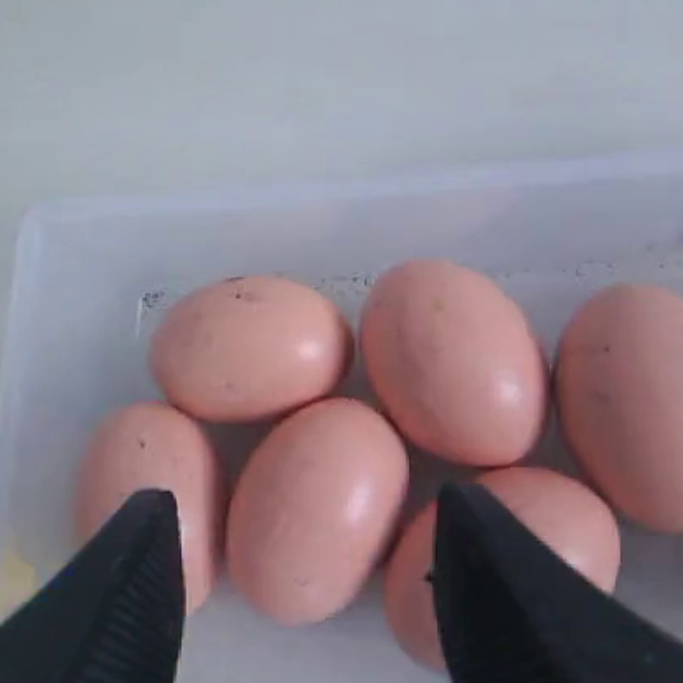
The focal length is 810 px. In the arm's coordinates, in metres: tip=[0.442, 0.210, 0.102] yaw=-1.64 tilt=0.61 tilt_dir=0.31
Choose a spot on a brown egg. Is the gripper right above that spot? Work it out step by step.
Brown egg: at (322, 487)
Spot straight below the gripper: (377, 527)
Offset right in the image ~ -0.013 m
Offset up in the image ~ 0.009 m
Image right, in the arm's axes = (cos(yaw), sin(yaw)) = (cos(-1.64), sin(-1.64)) = (-0.069, -0.998)
Image up, in the arm's axes = (-sin(yaw), cos(yaw)) = (0.998, -0.069)
Move = offset right * image right + offset up * image up = -0.013 * (-0.069, -0.998) + 0.009 * (0.998, -0.069) = (0.010, 0.012) m
New position = tip + move = (0.442, 0.210) + (0.010, 0.012) = (0.452, 0.222) m
Length of the move = sqrt(0.010**2 + 0.012**2) = 0.016 m
Lined up (within 0.02 m)? 0.016 < 0.02, so yes
